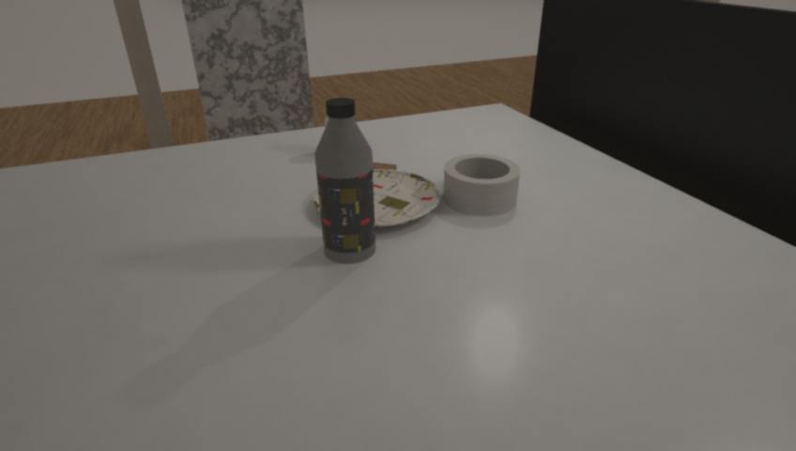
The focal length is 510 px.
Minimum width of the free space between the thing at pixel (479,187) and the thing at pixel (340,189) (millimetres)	136
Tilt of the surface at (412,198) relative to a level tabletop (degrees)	0
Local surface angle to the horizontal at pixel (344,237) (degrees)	90
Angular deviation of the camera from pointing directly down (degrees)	60
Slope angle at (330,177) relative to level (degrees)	90
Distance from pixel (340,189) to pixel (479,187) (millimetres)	208
